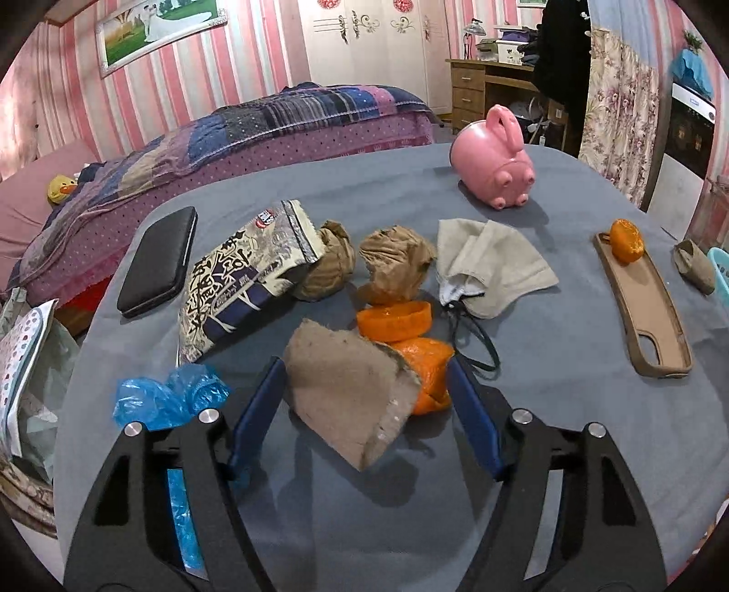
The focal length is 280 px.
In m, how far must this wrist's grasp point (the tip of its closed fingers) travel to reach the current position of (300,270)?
0.057

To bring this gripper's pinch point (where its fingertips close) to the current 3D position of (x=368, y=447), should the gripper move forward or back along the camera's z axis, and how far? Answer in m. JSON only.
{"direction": "back", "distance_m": 0.036}

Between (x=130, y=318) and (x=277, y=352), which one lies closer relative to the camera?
(x=277, y=352)

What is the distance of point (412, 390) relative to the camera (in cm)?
10.4

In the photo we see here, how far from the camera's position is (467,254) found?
0.168m

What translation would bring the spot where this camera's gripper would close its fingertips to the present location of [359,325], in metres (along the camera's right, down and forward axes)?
(-0.002, -0.017, 0.013)

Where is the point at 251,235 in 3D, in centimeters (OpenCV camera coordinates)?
(-7.9, -3.9, 18.4)

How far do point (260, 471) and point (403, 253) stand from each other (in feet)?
0.435

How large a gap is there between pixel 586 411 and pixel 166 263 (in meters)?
0.337

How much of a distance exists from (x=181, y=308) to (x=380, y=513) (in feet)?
0.587

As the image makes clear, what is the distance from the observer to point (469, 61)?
61.61 inches

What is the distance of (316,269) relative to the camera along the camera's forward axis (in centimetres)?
15.8

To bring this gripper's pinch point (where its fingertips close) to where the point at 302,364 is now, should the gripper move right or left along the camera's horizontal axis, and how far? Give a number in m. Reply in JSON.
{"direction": "left", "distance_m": 0.026}

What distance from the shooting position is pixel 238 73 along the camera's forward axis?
192.1cm

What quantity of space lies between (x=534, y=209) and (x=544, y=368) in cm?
18.2

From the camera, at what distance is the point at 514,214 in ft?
0.774

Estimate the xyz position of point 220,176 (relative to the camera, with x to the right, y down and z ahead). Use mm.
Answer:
(-513, -407, 852)

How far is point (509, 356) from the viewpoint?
0.140 m

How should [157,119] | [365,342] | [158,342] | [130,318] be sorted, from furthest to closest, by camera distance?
1. [157,119]
2. [130,318]
3. [158,342]
4. [365,342]

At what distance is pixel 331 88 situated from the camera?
113.2 cm

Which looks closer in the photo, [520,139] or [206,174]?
[520,139]

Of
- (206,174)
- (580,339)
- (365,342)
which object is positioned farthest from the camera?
(206,174)

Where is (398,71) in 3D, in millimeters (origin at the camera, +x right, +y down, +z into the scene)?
(329, -2090, 2079)

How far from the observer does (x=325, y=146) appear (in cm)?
97.5

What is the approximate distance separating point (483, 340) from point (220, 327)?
0.483 feet

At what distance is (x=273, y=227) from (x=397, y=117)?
109.5 centimetres

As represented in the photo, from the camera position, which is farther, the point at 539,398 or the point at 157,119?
the point at 157,119
